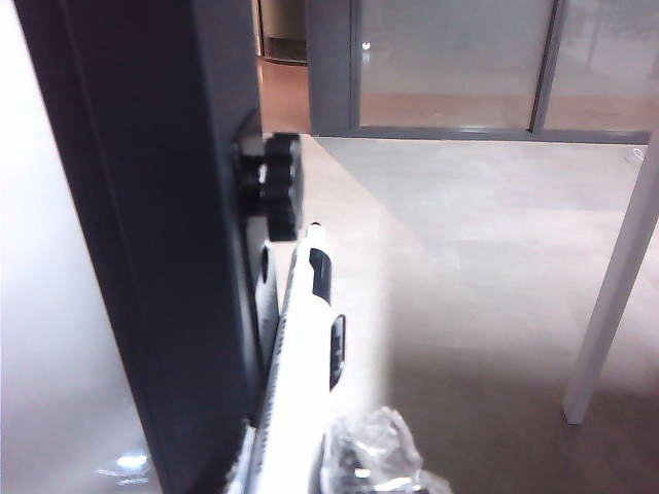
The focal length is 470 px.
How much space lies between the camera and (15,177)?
112 mm

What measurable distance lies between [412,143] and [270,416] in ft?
9.12

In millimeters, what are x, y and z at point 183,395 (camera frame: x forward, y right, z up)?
(117, -38, -37)

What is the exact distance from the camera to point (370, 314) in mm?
1464

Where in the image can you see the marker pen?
(301, 350)

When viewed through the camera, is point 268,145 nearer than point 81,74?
No

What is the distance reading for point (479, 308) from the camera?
4.881ft

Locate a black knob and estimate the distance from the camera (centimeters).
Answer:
(277, 186), 9.6 centimeters

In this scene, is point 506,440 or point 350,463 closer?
point 350,463

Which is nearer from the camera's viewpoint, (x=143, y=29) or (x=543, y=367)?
(x=143, y=29)

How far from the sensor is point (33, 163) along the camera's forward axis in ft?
0.36

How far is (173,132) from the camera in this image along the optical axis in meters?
0.08

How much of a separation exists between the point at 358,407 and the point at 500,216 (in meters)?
1.19

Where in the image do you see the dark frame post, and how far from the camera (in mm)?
[153,206], 89 mm

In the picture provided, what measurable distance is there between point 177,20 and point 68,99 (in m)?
0.03

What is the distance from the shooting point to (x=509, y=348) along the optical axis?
133.9 centimetres

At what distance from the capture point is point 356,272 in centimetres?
165.4

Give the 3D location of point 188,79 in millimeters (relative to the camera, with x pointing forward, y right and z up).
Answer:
(76, -24, 27)

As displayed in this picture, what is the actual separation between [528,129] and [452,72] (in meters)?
0.58

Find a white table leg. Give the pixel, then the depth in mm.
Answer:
(614,298), 954 mm

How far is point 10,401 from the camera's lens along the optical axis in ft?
0.51
